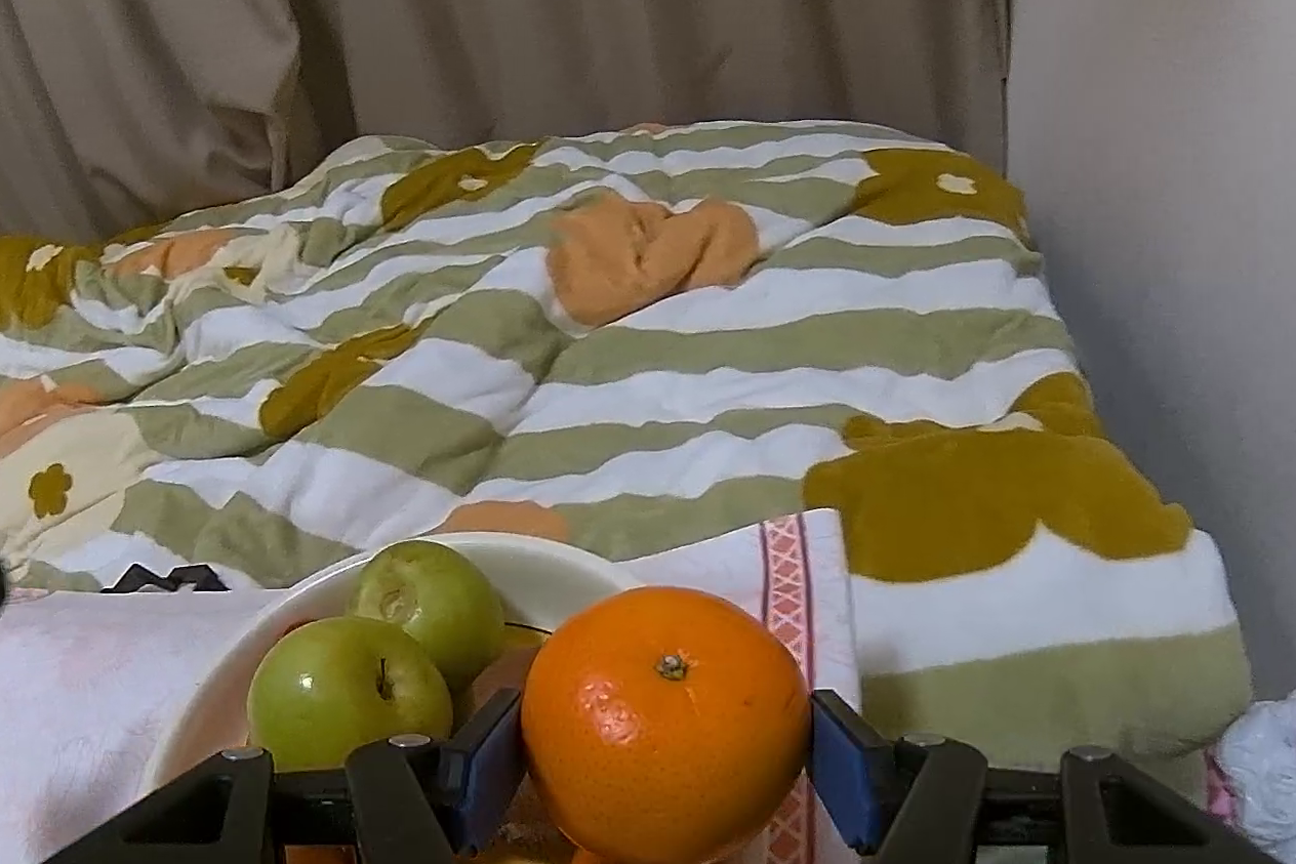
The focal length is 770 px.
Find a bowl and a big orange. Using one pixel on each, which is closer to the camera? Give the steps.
Bowl: at (544, 583), depth ≈ 24.6 cm
Big orange: at (663, 717), depth ≈ 11.5 cm
Comparison: 11.5 < 24.6
Closer to the camera: big orange
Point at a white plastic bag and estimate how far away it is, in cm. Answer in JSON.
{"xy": [1291, 769], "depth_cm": 39.7}
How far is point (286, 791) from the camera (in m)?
0.09
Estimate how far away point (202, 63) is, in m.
0.92
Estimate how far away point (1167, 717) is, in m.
0.31
